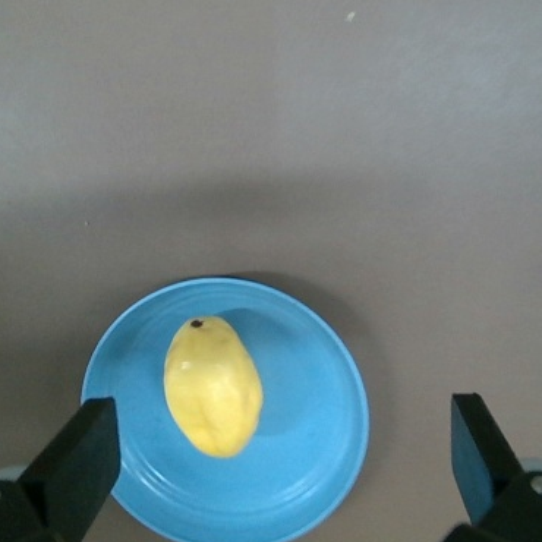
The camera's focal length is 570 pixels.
distance from the blue plate located at (258, 498) to the yellow potato located at (213, 390)?
0.12 m

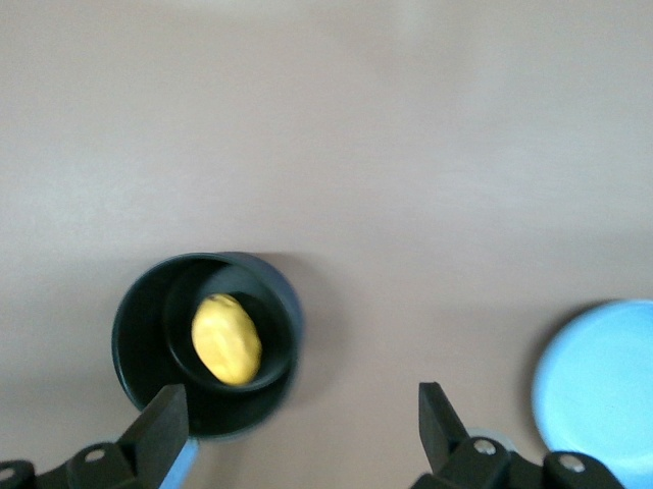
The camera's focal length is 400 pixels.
distance from the yellow potato located at (222, 331) to the blue plate located at (593, 384)?
0.38 m

